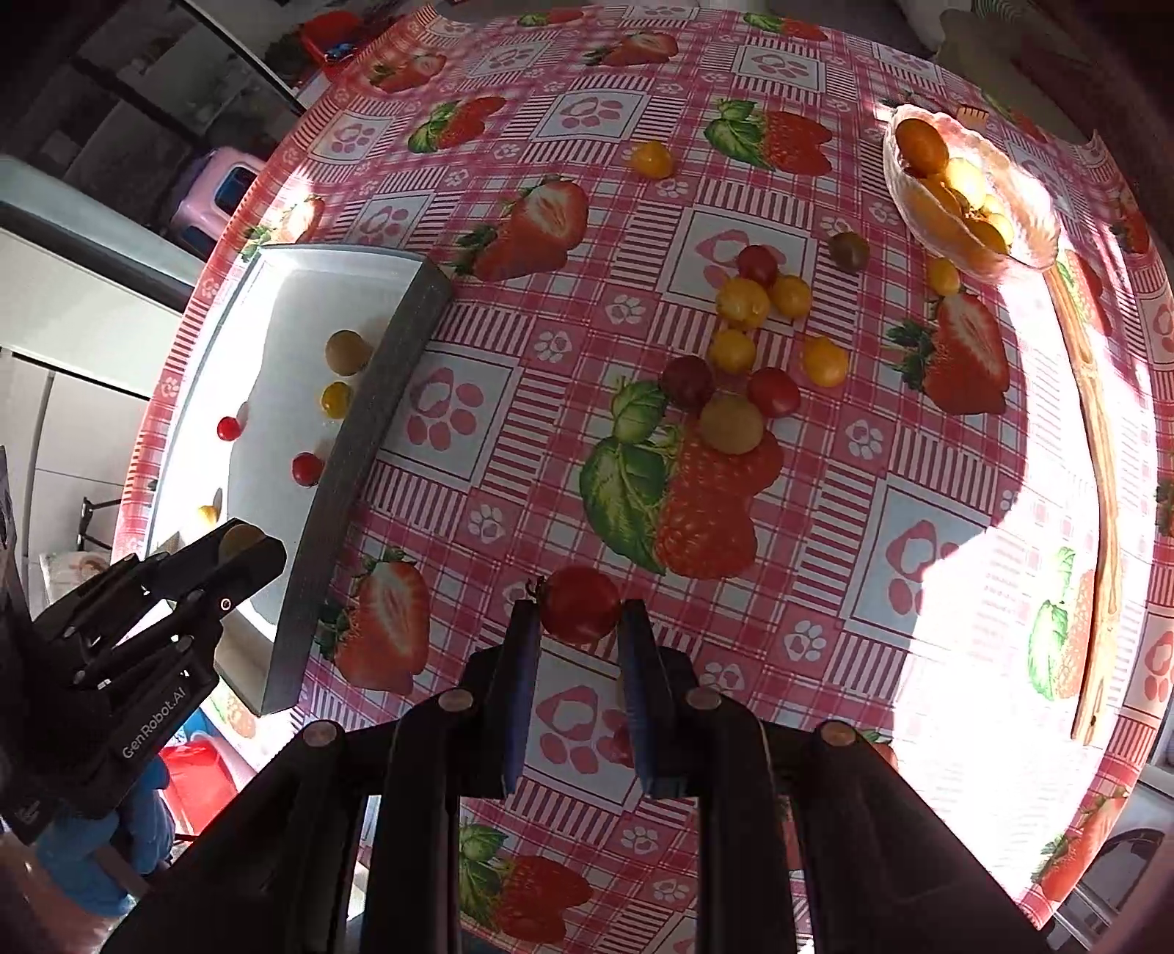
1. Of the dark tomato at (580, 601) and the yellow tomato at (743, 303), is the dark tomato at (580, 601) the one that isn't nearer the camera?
No
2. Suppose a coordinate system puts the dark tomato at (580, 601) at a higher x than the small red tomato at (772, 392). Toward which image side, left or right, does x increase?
Left
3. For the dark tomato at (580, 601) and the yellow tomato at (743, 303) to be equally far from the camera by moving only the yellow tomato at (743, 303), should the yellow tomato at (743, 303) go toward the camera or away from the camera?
Toward the camera
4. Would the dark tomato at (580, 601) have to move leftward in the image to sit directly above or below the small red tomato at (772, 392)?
No
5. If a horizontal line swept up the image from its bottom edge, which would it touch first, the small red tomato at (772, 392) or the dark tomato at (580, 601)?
The dark tomato
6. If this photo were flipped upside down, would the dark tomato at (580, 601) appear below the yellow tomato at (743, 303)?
No
